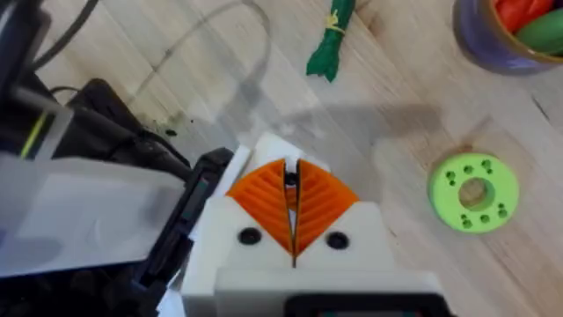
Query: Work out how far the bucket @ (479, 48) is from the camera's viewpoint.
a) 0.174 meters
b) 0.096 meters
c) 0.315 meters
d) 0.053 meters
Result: c) 0.315 meters
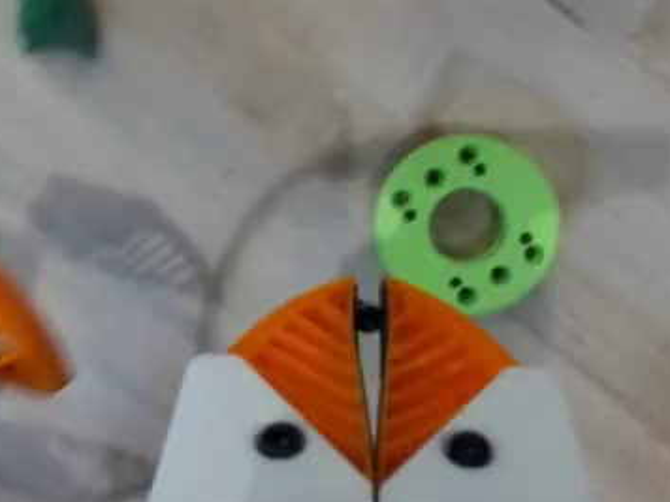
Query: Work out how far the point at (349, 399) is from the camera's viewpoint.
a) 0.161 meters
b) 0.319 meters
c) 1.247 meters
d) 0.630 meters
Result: a) 0.161 meters
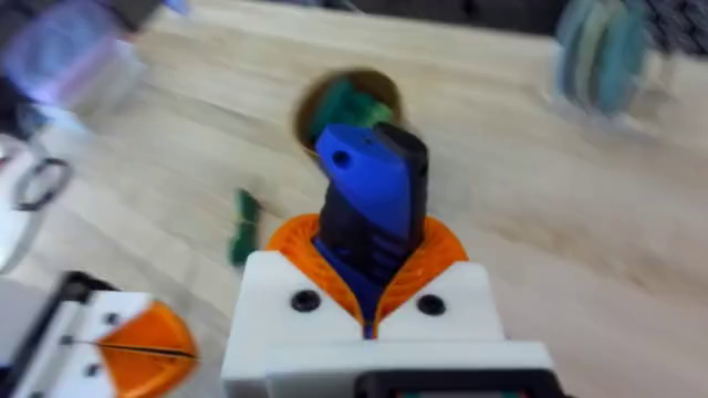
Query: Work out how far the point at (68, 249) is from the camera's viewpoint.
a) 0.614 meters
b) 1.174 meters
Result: a) 0.614 meters
